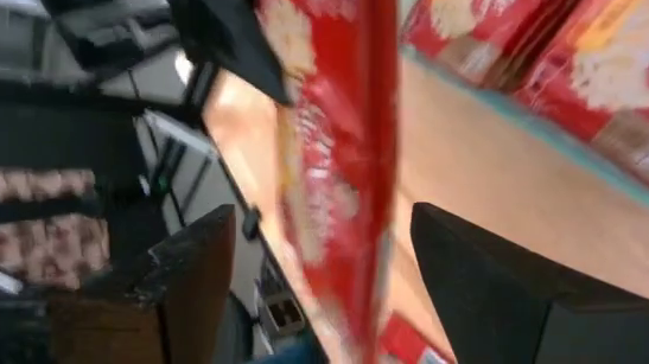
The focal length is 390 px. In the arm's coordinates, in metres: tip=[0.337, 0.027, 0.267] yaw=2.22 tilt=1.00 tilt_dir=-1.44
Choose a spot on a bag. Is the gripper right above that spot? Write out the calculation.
Bag: at (337, 163)
Spot straight below the gripper: (605, 197)
Gap right in the picture ≈ -0.018 m
Gap up in the picture ≈ 0.018 m
Picture right, in the arm's axes = (cos(yaw), sin(yaw)) = (cos(2.22), sin(2.22)) = (-0.605, 0.797)
Picture up, in the arm's axes = (-sin(yaw), cos(yaw)) = (-0.797, -0.605)
Move = gap right × picture right + gap up × picture up = -0.018 × (-0.605, 0.797) + 0.018 × (-0.797, -0.605) = (-0.003, -0.025) m
Goal = tip + move = (0.337, 0.027) + (-0.003, -0.025) = (0.334, 0.002) m
Distance to move = √((-0.003)² + (-0.025)²) = 0.025 m
Lined up (within 0.02 m)? 0.025 ≥ 0.02, so no
